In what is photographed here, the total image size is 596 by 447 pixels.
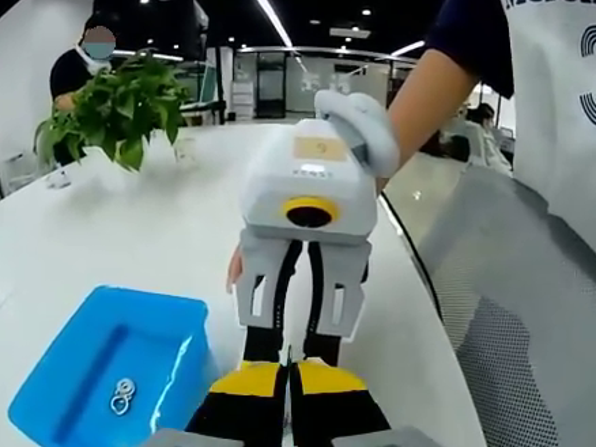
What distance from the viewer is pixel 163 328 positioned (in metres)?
0.24

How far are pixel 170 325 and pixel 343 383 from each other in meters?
0.20

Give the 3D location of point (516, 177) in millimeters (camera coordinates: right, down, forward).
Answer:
(266, -59, 272)

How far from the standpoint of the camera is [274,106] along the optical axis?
575.4cm

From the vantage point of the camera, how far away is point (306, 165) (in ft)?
0.43

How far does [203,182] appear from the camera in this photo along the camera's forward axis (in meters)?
0.67

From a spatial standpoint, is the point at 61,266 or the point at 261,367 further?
the point at 61,266

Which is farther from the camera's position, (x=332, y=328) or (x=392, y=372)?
(x=392, y=372)

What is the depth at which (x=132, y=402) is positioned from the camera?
0.17 metres

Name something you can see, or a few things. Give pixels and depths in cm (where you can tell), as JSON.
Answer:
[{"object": "mesh chair", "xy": [527, 381]}, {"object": "potted plant", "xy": [117, 110], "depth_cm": 46.4}]

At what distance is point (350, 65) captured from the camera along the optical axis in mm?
5411

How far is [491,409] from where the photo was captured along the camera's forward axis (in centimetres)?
17.6

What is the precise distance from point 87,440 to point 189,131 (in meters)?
1.62

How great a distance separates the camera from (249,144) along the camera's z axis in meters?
1.12

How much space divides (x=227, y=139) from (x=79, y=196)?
2.458 feet

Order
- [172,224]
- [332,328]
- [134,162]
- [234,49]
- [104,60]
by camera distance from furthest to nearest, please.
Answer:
[234,49] → [104,60] → [134,162] → [172,224] → [332,328]

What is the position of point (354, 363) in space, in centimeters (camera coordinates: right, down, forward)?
(5.2, 12.5, 23.2)

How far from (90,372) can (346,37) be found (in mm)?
6445
